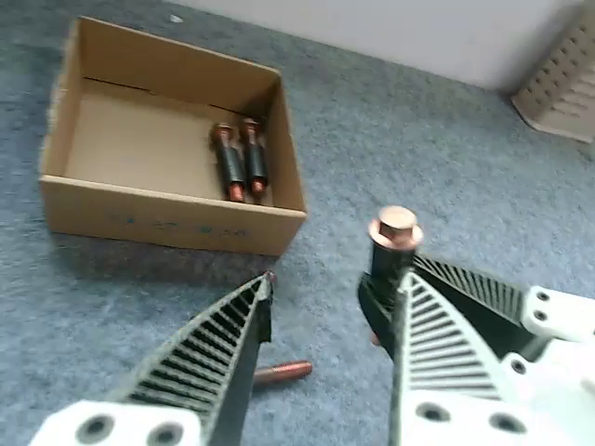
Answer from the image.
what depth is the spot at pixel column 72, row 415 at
7.3 centimeters.
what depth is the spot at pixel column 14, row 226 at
24.9 centimeters.
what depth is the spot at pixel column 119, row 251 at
26.3 centimeters.
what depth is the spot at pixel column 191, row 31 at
42.7 centimeters.
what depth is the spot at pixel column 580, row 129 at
71.9 centimeters.
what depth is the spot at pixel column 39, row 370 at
21.2 centimeters.
